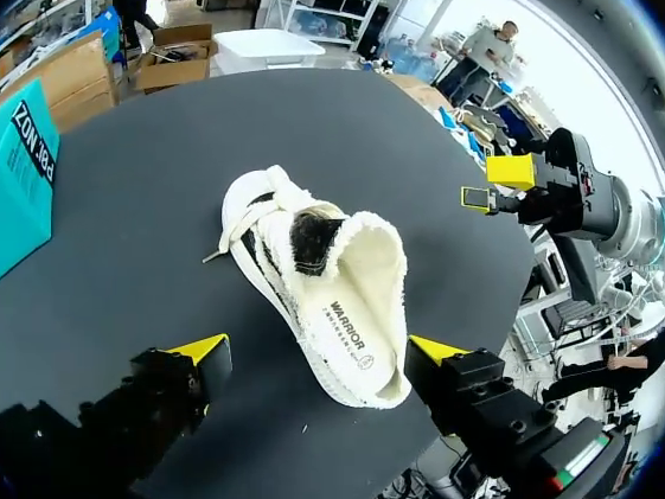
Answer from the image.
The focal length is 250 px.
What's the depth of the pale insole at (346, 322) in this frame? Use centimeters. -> It's about 22.5 centimeters away.
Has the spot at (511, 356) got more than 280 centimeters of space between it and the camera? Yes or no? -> no
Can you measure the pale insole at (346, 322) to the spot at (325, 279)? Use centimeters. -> Estimated: 10.5 centimeters.
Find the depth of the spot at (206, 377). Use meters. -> Close to 0.073 meters.
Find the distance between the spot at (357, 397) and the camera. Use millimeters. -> Depth: 179 millimeters.
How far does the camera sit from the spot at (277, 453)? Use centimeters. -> That's 16.8 centimeters.
